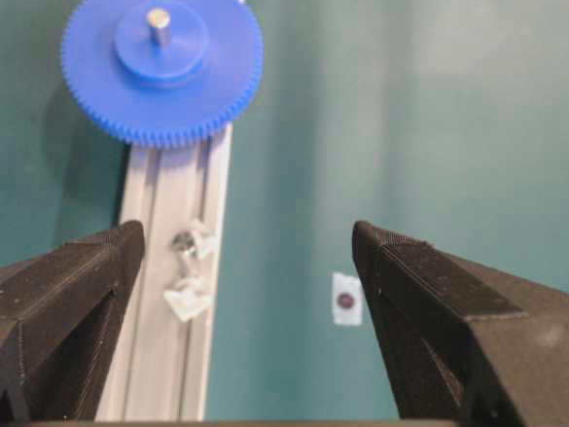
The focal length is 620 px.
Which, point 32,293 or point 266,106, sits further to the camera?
point 266,106

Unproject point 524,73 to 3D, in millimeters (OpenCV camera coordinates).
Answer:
(169, -99, 439)

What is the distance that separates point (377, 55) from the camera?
43.3 cm

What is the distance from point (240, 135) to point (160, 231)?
90 millimetres

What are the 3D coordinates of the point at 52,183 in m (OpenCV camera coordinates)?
(-0.147, -0.019, 0.389)

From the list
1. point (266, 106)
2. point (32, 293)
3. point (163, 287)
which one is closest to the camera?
point (32, 293)

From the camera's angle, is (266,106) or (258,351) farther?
(266,106)

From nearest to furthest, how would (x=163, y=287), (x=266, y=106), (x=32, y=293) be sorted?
(x=32, y=293) → (x=163, y=287) → (x=266, y=106)

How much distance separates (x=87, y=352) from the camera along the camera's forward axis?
13.1 centimetres

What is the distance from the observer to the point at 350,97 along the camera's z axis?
0.423m

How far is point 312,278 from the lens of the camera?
1.236ft

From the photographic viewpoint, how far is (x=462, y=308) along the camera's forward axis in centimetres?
10.2

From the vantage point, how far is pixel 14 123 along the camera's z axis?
400 mm

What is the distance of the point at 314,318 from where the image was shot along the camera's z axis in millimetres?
368

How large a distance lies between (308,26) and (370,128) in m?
0.087

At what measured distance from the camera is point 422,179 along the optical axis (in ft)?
1.337

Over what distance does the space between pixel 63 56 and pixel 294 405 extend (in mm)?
240

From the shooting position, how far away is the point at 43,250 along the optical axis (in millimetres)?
368

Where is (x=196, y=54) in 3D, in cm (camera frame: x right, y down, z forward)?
(-5.0, -9.1, 35.1)

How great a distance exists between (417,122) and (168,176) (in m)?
0.172

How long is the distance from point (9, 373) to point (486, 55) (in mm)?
420

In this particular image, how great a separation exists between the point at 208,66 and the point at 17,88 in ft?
0.466

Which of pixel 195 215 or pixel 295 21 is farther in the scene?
pixel 295 21
